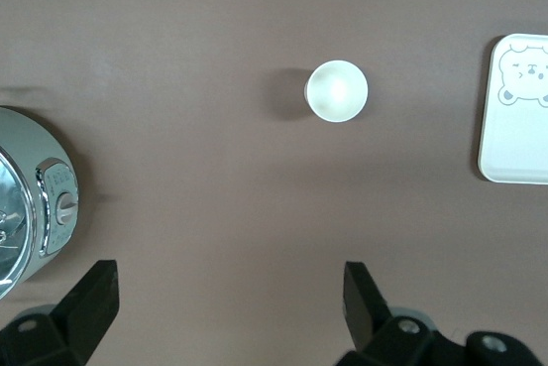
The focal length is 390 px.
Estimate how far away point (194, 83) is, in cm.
55.5
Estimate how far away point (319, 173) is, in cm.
57.7
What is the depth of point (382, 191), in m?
0.583
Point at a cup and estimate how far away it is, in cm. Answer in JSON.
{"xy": [336, 88], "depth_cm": 51.4}
